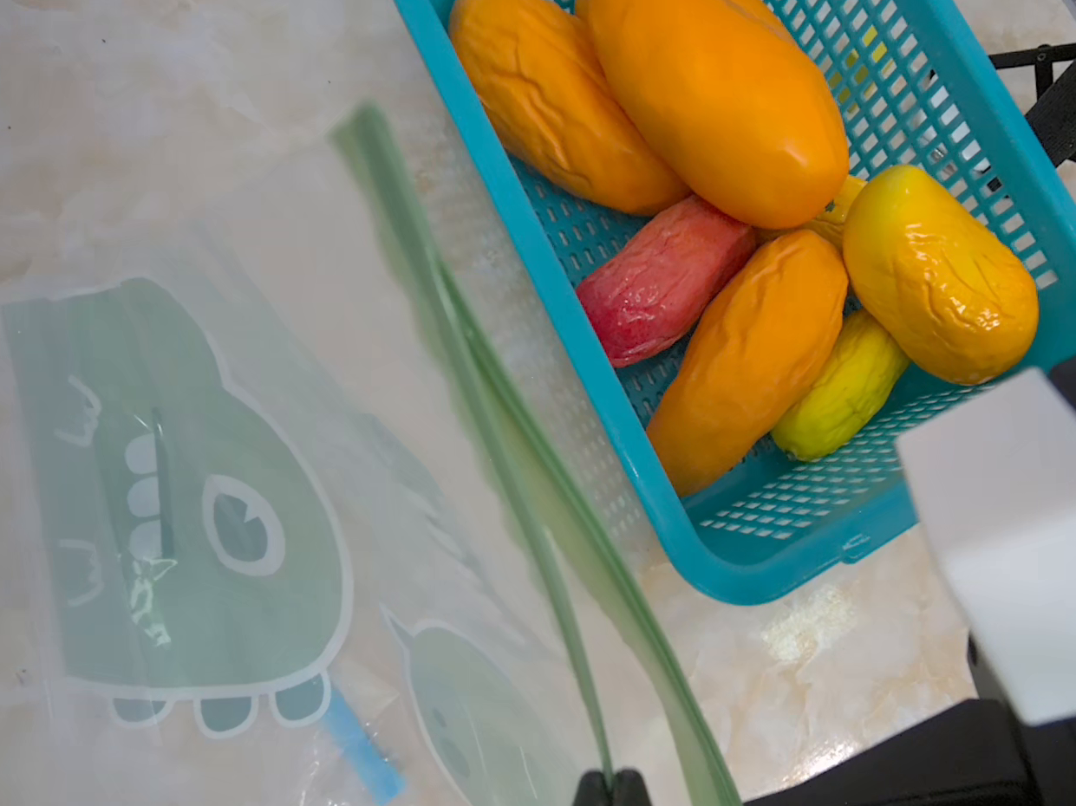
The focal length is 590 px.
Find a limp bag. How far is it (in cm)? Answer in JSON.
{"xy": [329, 722], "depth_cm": 26.2}
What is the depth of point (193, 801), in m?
0.247
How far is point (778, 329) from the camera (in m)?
0.267
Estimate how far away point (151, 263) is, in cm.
28.7
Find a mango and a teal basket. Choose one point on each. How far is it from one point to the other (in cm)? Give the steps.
Mango: pixel (722, 94), depth ≈ 24.5 cm
Teal basket: pixel (786, 530), depth ≈ 23.9 cm
Offset across the image ≈ 17.3 cm
Depth offset = 24.5 − 23.9 = 0.6 cm
Total distance = √(offset across the image² + depth offset²) = √(17.3² + 0.6²) = 17.3 cm
